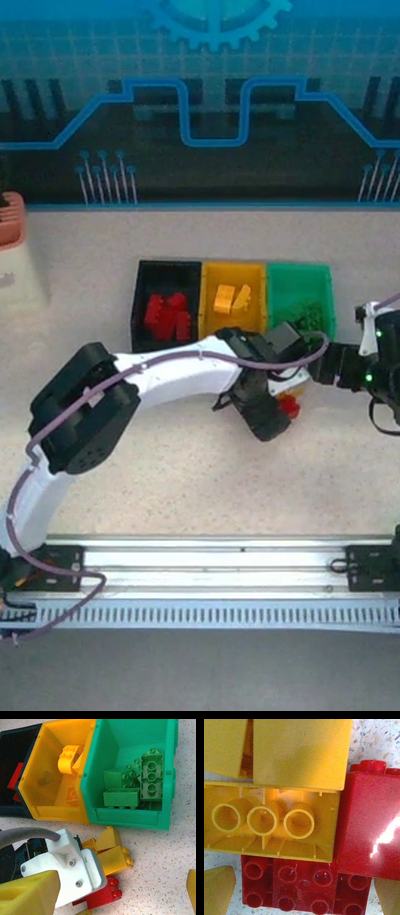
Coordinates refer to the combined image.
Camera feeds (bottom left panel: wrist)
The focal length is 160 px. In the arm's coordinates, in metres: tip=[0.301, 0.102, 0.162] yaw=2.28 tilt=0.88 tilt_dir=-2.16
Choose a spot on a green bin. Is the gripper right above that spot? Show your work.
Green bin: pixel (124, 819)
Spot straight below the gripper: (155, 880)
Error right in the image ≈ -0.033 m
Error up in the image ≈ 0.081 m
Image right, in the arm's axes = (cos(yaw), sin(yaw)) = (cos(2.28), sin(2.28)) = (-0.651, 0.759)
Image up, in the arm's axes = (-sin(yaw), cos(yaw)) = (-0.759, -0.651)
Move = error right × image right + error up × image up = -0.033 × (-0.651, 0.759) + 0.081 × (-0.759, -0.651) = (-0.040, -0.078) m
Target = tip + move = (0.301, 0.102) + (-0.040, -0.078) = (0.261, 0.024) m
Length of the move = √((-0.040)² + (-0.078)²) = 0.088 m
Lined up (within 0.02 m)? 0.088 ≥ 0.02, so no
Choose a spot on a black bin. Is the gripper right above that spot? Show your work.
Black bin: pixel (5, 810)
Spot straight below the gripper: (155, 880)
Error right in the image ≈ -0.283 m
Error up in the image ≈ 0.132 m
Image right, in the arm's axes = (cos(yaw), sin(yaw)) = (cos(2.28), sin(2.28)) = (-0.651, 0.759)
Image up, in the arm's axes = (-sin(yaw), cos(yaw)) = (-0.759, -0.651)
Move = error right × image right + error up × image up = -0.283 × (-0.651, 0.759) + 0.132 × (-0.759, -0.651) = (0.084, -0.301) m
Target = tip + move = (0.301, 0.102) + (0.084, -0.301) = (0.385, -0.199) m
Length of the move = √(0.084² + (-0.301)²) = 0.313 m
Lined up (within 0.02 m)? 0.313 ≥ 0.02, so no
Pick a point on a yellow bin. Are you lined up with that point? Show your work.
Yellow bin: pixel (58, 814)
Spot straight below the gripper: (155, 880)
Error right in the image ≈ -0.147 m
Error up in the image ≈ 0.105 m
Image right, in the arm's axes = (cos(yaw), sin(yaw)) = (cos(2.28), sin(2.28)) = (-0.651, 0.759)
Image up, in the arm's axes = (-sin(yaw), cos(yaw)) = (-0.759, -0.651)
Move = error right × image right + error up × image up = -0.147 × (-0.651, 0.759) + 0.105 × (-0.759, -0.651) = (0.016, -0.180) m
Target = tip + move = (0.301, 0.102) + (0.016, -0.180) = (0.317, -0.078) m
Length of the move = √(0.016² + (-0.180)²) = 0.181 m
Lined up (within 0.02 m)? 0.181 ≥ 0.02, so no
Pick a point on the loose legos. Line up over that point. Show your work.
Loose legos: pixel (113, 859)
Spot straight below the gripper: (155, 880)
Error right in the image ≈ -0.052 m
Error up in the image ≈ 0.026 m
Image right, in the arm's axes = (cos(yaw), sin(yaw)) = (cos(2.28), sin(2.28)) = (-0.651, 0.759)
Image up, in the arm's axes = (-sin(yaw), cos(yaw)) = (-0.759, -0.651)
Move = error right × image right + error up × image up = -0.052 × (-0.651, 0.759) + 0.026 × (-0.759, -0.651) = (0.014, -0.056) m
Target = tip + move = (0.301, 0.102) + (0.014, -0.056) = (0.315, 0.046) m
Length of the move = √(0.014² + (-0.056)²) = 0.058 m
Lined up before the move (within 0.02 m)? 0.058 ≥ 0.02, so no
